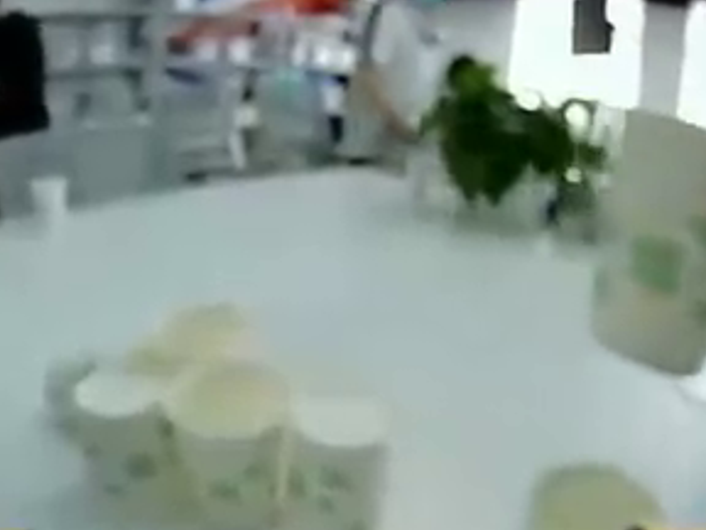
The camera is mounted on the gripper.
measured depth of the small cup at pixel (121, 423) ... 261mm
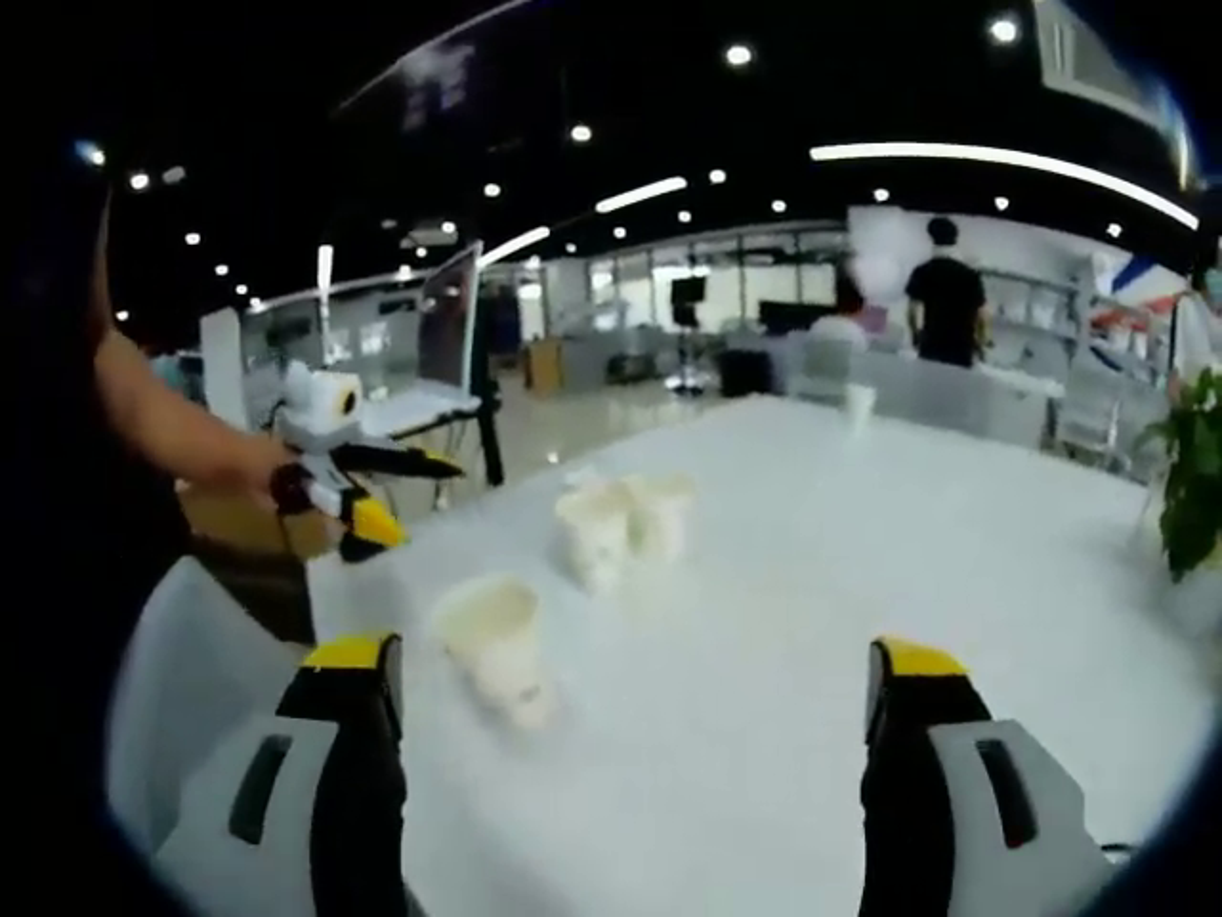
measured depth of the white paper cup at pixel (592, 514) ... 374mm
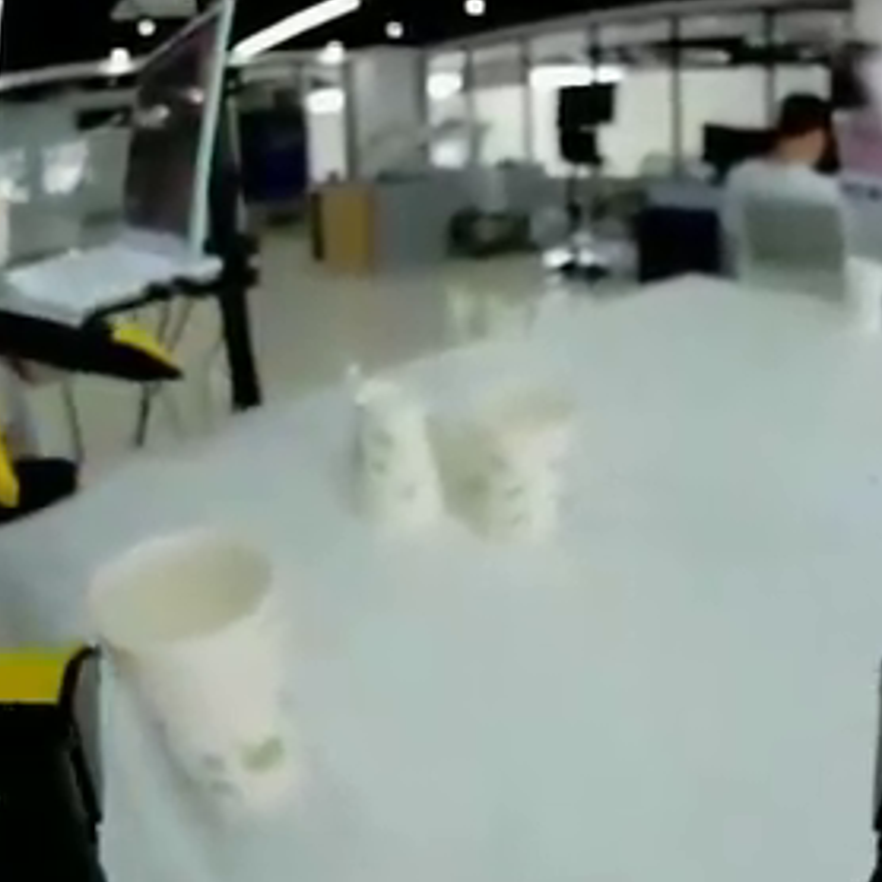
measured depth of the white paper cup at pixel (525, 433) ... 384mm
